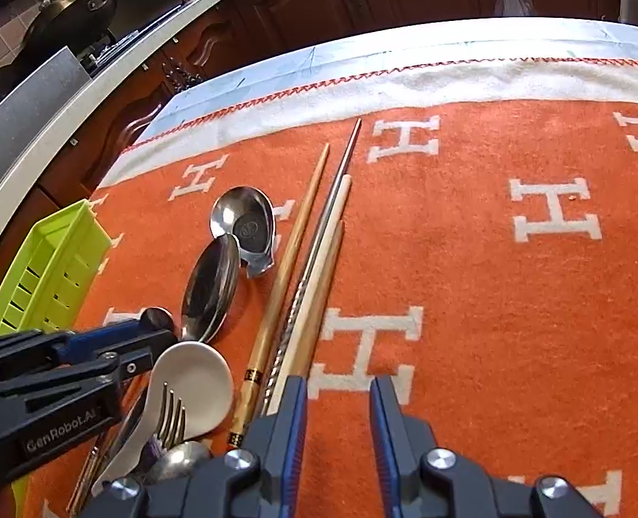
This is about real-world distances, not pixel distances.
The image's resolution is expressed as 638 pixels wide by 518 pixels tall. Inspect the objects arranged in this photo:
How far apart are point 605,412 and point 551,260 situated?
7.3 centimetres

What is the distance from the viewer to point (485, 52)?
28.7cm

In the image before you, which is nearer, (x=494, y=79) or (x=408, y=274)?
(x=408, y=274)

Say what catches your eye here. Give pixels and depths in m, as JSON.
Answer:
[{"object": "orange cloth", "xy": [552, 388], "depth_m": 0.117}]

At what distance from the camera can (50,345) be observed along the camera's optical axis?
16.4cm

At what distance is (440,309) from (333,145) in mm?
152

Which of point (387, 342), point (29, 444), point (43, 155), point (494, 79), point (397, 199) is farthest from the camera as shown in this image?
point (43, 155)

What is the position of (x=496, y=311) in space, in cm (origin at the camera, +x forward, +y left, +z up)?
(14.5, -7.5, -2.1)

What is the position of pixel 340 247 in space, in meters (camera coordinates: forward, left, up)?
(0.198, -0.011, 0.006)

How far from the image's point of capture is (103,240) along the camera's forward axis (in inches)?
11.79

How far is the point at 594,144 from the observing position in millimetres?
177

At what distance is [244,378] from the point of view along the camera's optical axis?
0.165 meters

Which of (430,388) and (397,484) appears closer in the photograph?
(397,484)

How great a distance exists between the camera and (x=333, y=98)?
1.002ft

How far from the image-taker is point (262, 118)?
33.0 centimetres

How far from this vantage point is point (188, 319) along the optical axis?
7.61 inches

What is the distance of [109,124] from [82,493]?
1.905 feet

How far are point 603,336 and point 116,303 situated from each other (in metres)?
0.295
